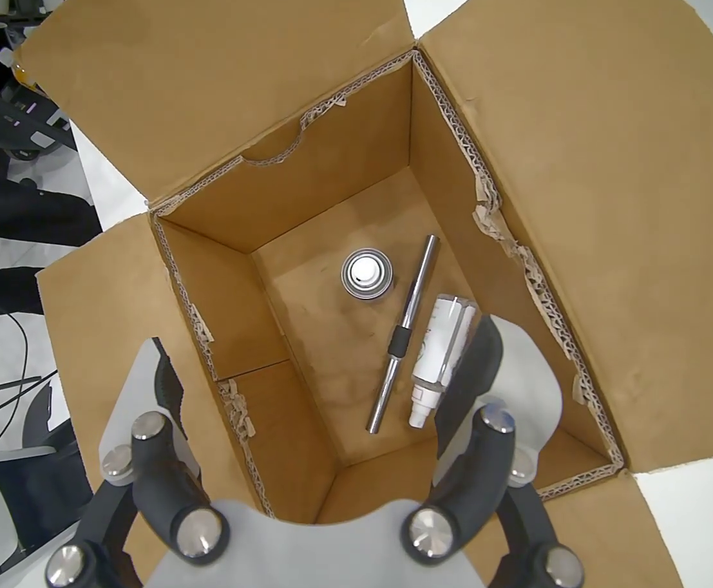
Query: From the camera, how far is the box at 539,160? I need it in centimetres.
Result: Approx. 18.0 centimetres
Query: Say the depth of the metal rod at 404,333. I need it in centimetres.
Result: Approx. 33.9 centimetres
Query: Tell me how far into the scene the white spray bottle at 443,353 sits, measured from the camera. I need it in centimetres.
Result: Approx. 30.9 centimetres
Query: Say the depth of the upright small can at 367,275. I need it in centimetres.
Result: Approx. 25.7 centimetres
